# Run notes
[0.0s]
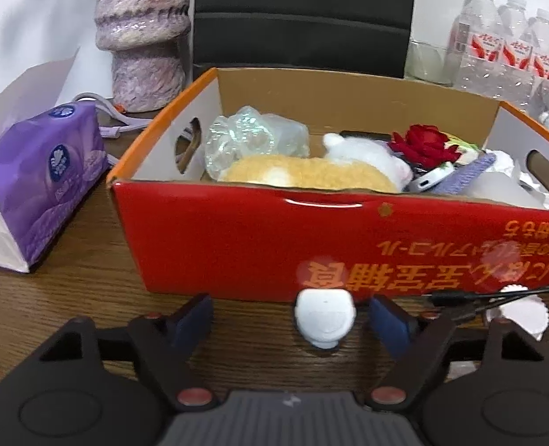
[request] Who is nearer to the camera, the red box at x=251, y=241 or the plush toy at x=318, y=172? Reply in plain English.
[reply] the red box
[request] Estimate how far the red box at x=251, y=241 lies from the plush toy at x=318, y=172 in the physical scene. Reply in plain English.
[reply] Somewhere around 52 mm.
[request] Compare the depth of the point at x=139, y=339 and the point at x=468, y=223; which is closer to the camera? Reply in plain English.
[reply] It looks like the point at x=139, y=339 is nearer.
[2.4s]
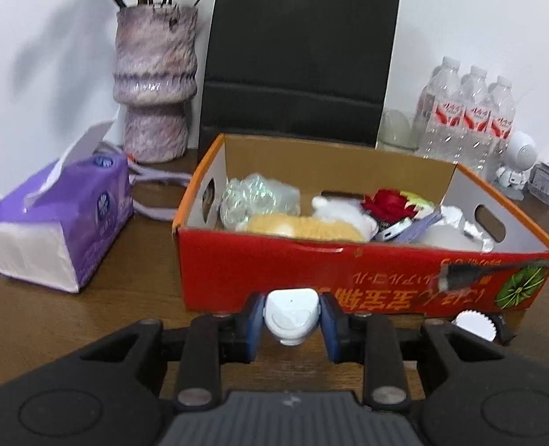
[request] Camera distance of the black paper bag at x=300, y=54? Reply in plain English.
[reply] Somewhere near 415 mm.
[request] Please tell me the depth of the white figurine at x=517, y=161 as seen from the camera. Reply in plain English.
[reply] I'd say 521 mm.
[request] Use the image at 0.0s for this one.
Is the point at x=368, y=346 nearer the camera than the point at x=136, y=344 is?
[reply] Nope
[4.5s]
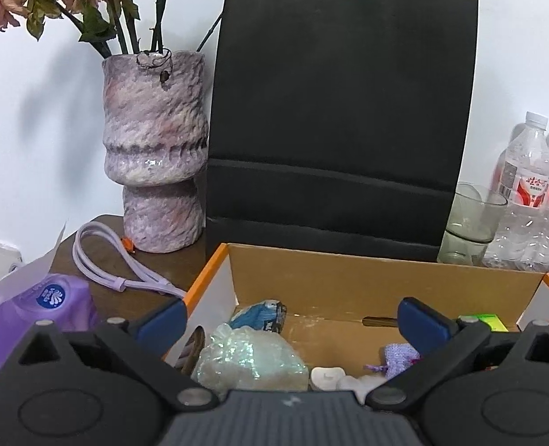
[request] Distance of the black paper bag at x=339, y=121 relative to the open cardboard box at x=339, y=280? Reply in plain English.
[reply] ~151 mm
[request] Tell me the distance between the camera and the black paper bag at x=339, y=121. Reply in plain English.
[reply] Estimated at 306 mm.
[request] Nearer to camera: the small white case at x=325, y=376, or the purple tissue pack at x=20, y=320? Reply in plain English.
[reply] The closer one is the purple tissue pack.
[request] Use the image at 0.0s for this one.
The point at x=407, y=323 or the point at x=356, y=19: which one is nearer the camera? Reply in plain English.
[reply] The point at x=407, y=323 is nearer the lens.
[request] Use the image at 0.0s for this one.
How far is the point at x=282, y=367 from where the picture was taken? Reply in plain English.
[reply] 145 mm from the camera.
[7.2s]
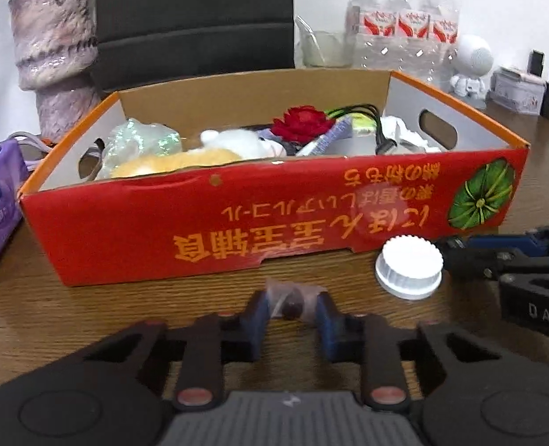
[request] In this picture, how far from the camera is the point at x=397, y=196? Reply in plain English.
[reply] 182 mm or so.
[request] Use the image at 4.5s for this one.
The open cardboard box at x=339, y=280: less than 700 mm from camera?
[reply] Yep
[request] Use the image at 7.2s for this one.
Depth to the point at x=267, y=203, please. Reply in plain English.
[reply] It's about 171 mm away.
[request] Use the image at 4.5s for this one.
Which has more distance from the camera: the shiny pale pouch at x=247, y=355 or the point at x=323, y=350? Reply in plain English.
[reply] That's the point at x=323, y=350.
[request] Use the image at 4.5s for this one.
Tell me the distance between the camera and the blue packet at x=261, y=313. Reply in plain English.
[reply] I'd estimate 281 mm.
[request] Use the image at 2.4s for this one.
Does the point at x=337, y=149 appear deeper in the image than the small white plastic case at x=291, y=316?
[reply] Yep
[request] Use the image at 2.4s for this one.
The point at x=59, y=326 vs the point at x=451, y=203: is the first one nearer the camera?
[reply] Yep
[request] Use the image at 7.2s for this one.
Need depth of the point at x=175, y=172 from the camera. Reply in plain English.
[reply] Roughly 152 mm from the viewpoint.
